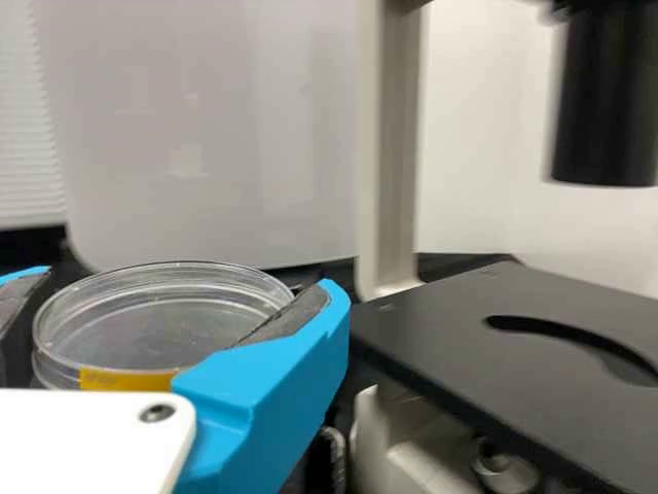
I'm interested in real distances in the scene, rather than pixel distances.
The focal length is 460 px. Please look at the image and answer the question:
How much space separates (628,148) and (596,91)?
2.7 cm

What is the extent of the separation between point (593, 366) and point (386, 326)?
0.098 metres

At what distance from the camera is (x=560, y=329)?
254mm

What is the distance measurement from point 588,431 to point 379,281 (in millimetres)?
190

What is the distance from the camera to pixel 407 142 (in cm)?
32.5

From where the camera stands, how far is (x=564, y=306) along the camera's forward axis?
0.280m

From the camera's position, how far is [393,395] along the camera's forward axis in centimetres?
28.5

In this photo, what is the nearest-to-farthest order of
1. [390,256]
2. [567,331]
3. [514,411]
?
1. [514,411]
2. [567,331]
3. [390,256]

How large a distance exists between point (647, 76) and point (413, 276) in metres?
0.205

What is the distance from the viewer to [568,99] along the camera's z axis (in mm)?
203

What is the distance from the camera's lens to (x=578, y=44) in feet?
0.642

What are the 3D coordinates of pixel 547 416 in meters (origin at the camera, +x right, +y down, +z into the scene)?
(0.080, 0.062, 0.172)

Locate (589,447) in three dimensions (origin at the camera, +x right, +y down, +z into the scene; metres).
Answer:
(0.087, 0.067, 0.155)

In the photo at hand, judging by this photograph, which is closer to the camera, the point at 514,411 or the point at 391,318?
the point at 514,411

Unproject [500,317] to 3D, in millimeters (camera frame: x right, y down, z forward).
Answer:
(98, 41, 266)

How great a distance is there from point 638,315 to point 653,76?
5.53 inches

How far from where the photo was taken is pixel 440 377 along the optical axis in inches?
7.82

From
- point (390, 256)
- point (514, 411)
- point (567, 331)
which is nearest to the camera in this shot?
point (514, 411)

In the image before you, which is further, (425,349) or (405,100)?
(405,100)

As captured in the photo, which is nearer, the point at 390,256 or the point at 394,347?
the point at 394,347

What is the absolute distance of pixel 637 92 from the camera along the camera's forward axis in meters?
0.188

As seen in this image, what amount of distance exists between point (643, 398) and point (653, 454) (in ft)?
0.118

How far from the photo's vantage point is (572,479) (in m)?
0.149
